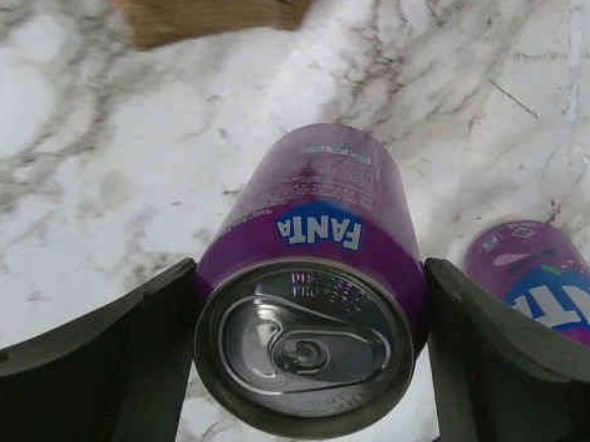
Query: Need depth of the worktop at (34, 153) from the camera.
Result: It's roughly 309 mm from the lens.
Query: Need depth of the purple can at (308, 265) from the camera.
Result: It's roughly 111 mm from the lens.
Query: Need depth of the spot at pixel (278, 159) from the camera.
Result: It's roughly 159 mm from the lens.
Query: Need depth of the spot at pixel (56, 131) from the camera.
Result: It's roughly 299 mm from the lens.
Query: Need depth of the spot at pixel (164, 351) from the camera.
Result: It's roughly 114 mm from the lens.
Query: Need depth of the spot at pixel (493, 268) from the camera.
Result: It's roughly 228 mm from the lens.
